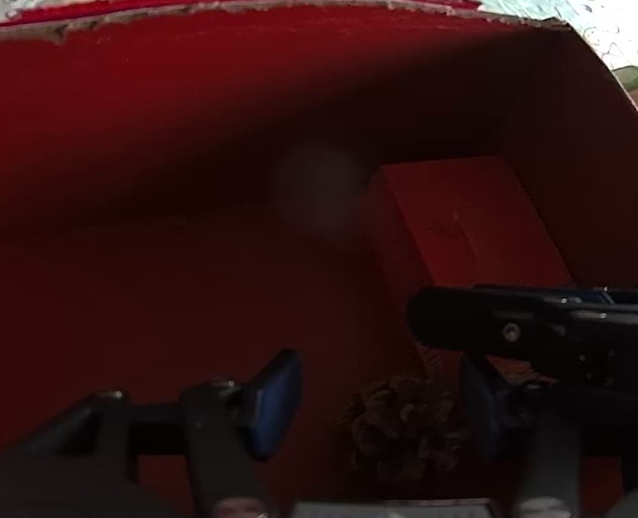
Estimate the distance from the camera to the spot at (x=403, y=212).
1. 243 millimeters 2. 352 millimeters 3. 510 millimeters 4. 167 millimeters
1.
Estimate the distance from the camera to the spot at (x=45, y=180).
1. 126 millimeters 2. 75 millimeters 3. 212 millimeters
3.
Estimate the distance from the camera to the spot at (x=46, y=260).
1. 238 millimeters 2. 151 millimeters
1.
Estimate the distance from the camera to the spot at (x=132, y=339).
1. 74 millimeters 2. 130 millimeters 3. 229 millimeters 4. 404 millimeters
3.
